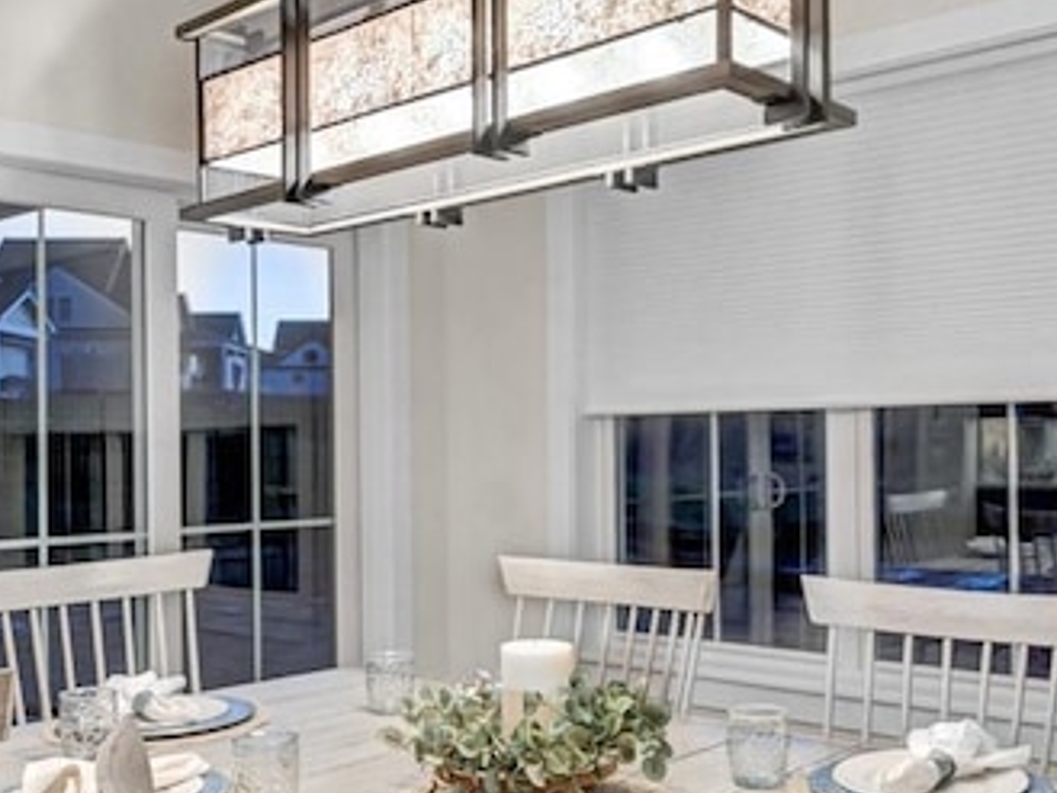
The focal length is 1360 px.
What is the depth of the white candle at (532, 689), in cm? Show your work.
Edge pixels: (513, 638), (512, 728)
True span ≈ 13.4 cm
Apparent span = √((513 - 512)² + (728 - 638)²) = 90 px
Depth = focal length × true span / apparent span = 1360 × 13.4 / 90 = 202.5 cm
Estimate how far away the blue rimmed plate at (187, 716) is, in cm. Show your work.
Edge pixels: (136, 717), (256, 710)
True span ≈ 20.3 cm
Apparent span = √((256 - 136)² + (717 - 710)²) = 120 px
Depth = focal length × true span / apparent span = 1360 × 20.3 / 120 = 230.1 cm
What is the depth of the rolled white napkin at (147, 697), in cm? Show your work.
Edge pixels: (104, 696), (204, 706)
True span ≈ 17.4 cm
Apparent span = √((204 - 104)² + (706 - 696)²) = 100 px
Depth = focal length × true span / apparent span = 1360 × 17.4 / 100 = 236.6 cm
